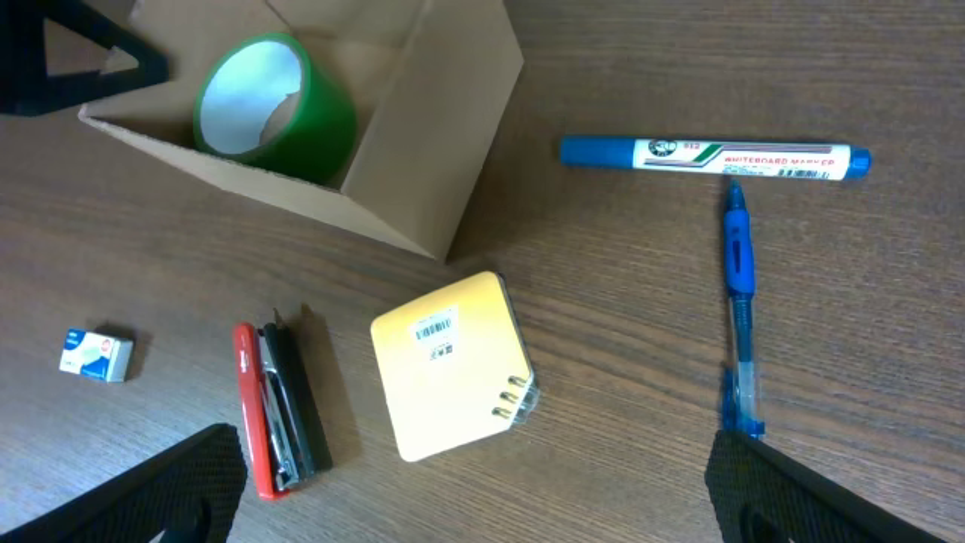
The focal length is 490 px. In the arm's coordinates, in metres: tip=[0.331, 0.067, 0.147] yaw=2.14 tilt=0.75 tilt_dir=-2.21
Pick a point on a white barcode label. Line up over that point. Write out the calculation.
White barcode label: at (433, 331)
Where the gripper would land: (578, 421)
Error right in the picture ≈ -0.072 m
Error up in the picture ≈ 0.045 m
Picture right, in the arm's axes = (cos(yaw), sin(yaw)) = (cos(2.14), sin(2.14)) = (-0.539, 0.842)
Picture up, in the arm's axes = (-sin(yaw), cos(yaw)) = (-0.842, -0.539)
Move = error right × picture right + error up × picture up = -0.072 × (-0.539, 0.842) + 0.045 × (-0.842, -0.539) = (0.001, -0.085) m
Goal = tip + move = (0.331, 0.067) + (0.001, -0.085) = (0.332, -0.018) m
Distance to move = √(0.001² + (-0.085)²) = 0.085 m
Lined up before the move (within 0.02 m)? 0.085 ≥ 0.02, so no
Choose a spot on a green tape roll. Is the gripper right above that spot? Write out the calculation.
Green tape roll: at (273, 107)
Where the gripper would land: (578, 421)
Error right in the picture ≈ -0.199 m
Error up in the picture ≈ 0.205 m
Picture right, in the arm's axes = (cos(yaw), sin(yaw)) = (cos(2.14), sin(2.14)) = (-0.539, 0.842)
Picture up, in the arm's axes = (-sin(yaw), cos(yaw)) = (-0.842, -0.539)
Move = error right × picture right + error up × picture up = -0.199 × (-0.539, 0.842) + 0.205 × (-0.842, -0.539) = (-0.065, -0.278) m
Goal = tip + move = (0.331, 0.067) + (-0.065, -0.278) = (0.266, -0.211) m
Distance to move = √((-0.065)² + (-0.278)²) = 0.285 m
Lined up (within 0.02 m)? 0.285 ≥ 0.02, so no
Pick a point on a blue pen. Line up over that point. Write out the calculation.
Blue pen: at (739, 251)
Where the gripper would land: (578, 421)
Error right in the picture ≈ 0.078 m
Error up in the picture ≈ 0.078 m
Picture right, in the arm's axes = (cos(yaw), sin(yaw)) = (cos(2.14), sin(2.14)) = (-0.539, 0.842)
Picture up, in the arm's axes = (-sin(yaw), cos(yaw)) = (-0.842, -0.539)
Move = error right × picture right + error up × picture up = 0.078 × (-0.539, 0.842) + 0.078 × (-0.842, -0.539) = (-0.108, 0.024) m
Goal = tip + move = (0.331, 0.067) + (-0.108, 0.024) = (0.223, 0.091) m
Distance to move = √((-0.108)² + 0.024²) = 0.111 m
Lined up before the move (within 0.02 m)? 0.111 ≥ 0.02, so no
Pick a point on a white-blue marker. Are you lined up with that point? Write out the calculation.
White-blue marker: at (808, 160)
Where the gripper would land: (578, 421)
Error right in the picture ≈ 0.111 m
Error up in the picture ≈ 0.116 m
Picture right, in the arm's axes = (cos(yaw), sin(yaw)) = (cos(2.14), sin(2.14)) = (-0.539, 0.842)
Picture up, in the arm's axes = (-sin(yaw), cos(yaw)) = (-0.842, -0.539)
Move = error right × picture right + error up × picture up = 0.111 × (-0.539, 0.842) + 0.116 × (-0.842, -0.539) = (-0.158, 0.031) m
Goal = tip + move = (0.331, 0.067) + (-0.158, 0.031) = (0.173, 0.098) m
Distance to move = √((-0.158)² + 0.031²) = 0.161 m
Lined up (within 0.02 m)? 0.161 ≥ 0.02, so no
